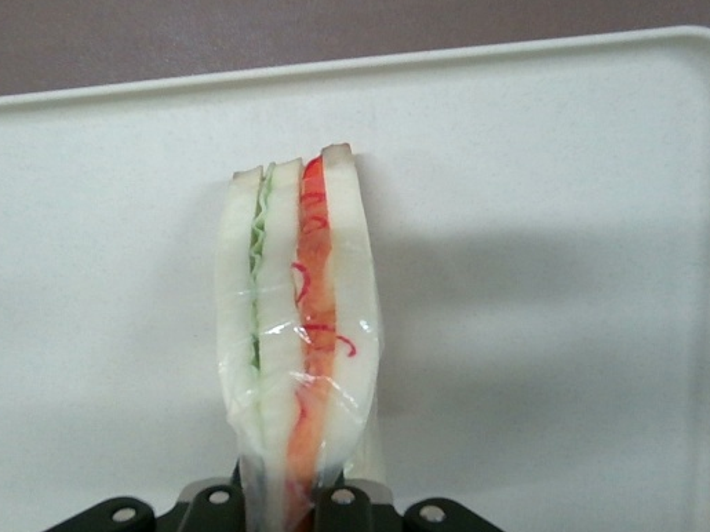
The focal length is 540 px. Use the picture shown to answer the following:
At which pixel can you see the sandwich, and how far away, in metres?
(298, 361), 0.138 metres

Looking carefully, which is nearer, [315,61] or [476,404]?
[315,61]

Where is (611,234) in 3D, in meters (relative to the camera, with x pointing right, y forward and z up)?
(0.106, 0.225, 0.013)

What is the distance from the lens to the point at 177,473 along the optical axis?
0.25m

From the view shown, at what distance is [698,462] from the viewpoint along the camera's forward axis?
0.24 m

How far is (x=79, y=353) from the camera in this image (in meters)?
0.24

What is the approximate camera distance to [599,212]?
0.22 m

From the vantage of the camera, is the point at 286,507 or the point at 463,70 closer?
the point at 286,507

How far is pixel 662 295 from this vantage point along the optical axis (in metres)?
0.23

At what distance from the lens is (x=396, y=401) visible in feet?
0.78

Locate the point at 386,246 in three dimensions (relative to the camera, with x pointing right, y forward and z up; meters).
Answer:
(0.013, 0.226, 0.008)

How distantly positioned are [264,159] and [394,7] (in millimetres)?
78

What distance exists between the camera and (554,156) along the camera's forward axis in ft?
0.72

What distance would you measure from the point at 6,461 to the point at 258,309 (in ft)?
0.62

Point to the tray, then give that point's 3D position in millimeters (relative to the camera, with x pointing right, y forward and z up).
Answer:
(554, 291), at (85, 229, -11)

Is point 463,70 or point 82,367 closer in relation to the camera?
point 463,70

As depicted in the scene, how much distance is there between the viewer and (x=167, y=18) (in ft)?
0.69

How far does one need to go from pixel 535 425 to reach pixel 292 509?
0.15 m

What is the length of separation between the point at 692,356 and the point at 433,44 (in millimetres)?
172
